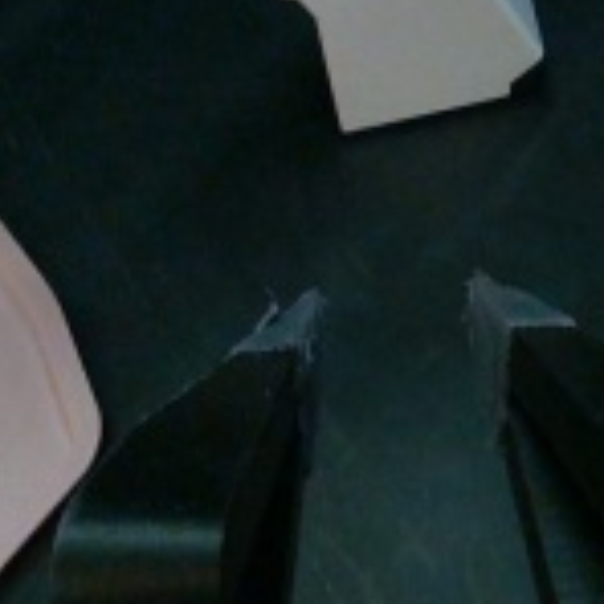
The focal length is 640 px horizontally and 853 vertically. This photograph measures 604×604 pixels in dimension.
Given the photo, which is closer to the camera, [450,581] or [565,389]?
[565,389]

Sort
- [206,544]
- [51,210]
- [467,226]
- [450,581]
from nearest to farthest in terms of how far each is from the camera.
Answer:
[206,544], [450,581], [467,226], [51,210]

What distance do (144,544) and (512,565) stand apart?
0.671ft

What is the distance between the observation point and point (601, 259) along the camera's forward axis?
11.07 inches

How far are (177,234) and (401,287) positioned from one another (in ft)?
0.41

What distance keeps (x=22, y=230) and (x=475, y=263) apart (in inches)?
10.06

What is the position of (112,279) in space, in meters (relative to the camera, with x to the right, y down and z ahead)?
(-0.099, -0.009, 0.350)

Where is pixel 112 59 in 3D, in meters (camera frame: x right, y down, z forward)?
(-0.122, -0.118, 0.421)

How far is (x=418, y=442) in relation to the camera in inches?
10.75

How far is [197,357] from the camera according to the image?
31.8 cm

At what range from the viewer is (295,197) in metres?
0.34

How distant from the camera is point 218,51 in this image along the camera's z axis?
39.9cm

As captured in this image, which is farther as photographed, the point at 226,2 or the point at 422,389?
the point at 226,2

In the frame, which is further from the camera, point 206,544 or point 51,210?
point 51,210

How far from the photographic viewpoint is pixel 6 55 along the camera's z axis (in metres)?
0.45

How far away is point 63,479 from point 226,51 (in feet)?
0.68

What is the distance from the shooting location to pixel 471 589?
246mm

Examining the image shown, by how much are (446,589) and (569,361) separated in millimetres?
168

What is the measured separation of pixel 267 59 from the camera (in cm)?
38.6

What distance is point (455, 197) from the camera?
31.4 cm

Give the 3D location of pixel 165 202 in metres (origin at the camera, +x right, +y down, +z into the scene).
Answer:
(-0.075, -0.042, 0.362)

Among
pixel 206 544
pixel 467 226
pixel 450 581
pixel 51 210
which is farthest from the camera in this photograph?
pixel 51 210

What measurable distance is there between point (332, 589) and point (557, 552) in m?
0.17
